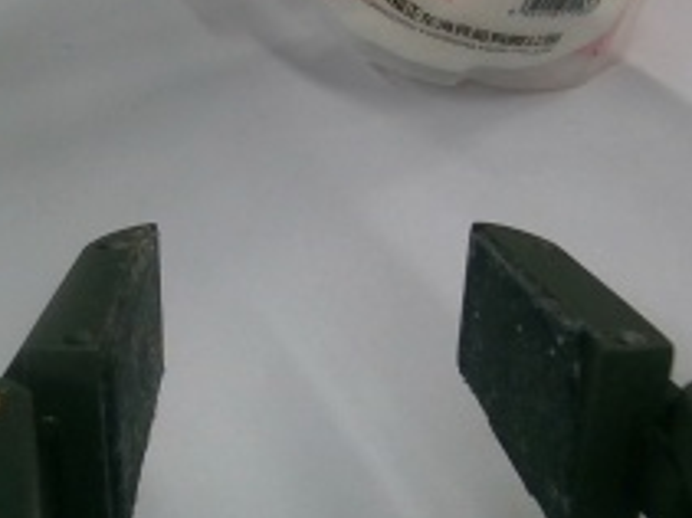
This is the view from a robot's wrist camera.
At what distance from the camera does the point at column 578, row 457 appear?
That's 7.6 cm.
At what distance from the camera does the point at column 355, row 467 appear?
That's 17.2 cm.
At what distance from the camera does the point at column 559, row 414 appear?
That's 7.9 cm.
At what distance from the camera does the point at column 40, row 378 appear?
That's 6.9 cm.
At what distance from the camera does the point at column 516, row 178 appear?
That's 21.2 cm.
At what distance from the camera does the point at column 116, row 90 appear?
That's 25.1 cm.
